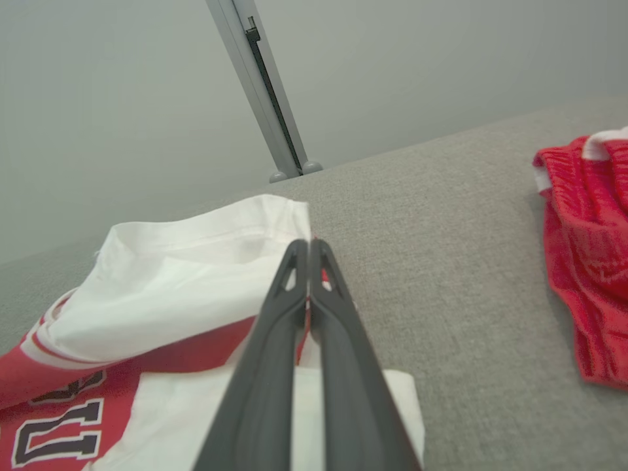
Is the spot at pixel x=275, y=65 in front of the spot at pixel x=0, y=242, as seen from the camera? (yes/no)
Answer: Yes
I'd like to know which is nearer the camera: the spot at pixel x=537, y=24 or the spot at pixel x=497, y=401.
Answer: spot at pixel x=497, y=401
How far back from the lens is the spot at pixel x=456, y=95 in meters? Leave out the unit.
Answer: 0.540
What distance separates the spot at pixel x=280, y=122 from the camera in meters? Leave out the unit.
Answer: 0.593
